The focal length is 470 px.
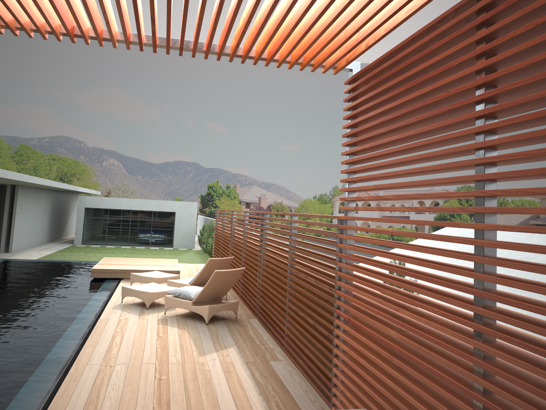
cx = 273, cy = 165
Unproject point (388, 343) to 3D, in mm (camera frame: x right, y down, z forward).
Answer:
(809, 1243, 3301)

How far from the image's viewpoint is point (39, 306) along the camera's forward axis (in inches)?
306

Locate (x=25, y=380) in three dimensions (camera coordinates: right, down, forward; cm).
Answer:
(-239, 208, 455)

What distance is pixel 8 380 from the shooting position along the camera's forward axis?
4550mm

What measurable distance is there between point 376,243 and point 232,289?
7328mm

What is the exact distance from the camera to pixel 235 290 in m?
10.1

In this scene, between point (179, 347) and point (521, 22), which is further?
point (179, 347)

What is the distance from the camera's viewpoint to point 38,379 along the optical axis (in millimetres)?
4614

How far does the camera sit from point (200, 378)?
15.9ft

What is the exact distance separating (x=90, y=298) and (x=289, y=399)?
5434mm

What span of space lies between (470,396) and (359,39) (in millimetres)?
2502

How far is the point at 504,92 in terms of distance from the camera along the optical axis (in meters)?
2.35

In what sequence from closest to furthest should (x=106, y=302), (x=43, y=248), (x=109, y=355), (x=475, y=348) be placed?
1. (x=475, y=348)
2. (x=109, y=355)
3. (x=106, y=302)
4. (x=43, y=248)

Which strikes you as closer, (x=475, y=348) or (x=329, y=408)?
(x=475, y=348)

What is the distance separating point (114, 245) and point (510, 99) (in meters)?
27.4

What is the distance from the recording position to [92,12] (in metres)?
3.42

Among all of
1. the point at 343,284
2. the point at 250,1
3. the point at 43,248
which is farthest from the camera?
the point at 43,248

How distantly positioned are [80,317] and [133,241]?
21.3m

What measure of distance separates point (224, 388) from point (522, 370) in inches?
124

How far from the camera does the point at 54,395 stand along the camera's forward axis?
447 centimetres

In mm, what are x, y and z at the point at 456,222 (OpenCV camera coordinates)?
(1026, 322, 2639)

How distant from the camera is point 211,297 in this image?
7523mm

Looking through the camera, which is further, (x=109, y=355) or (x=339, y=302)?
(x=109, y=355)
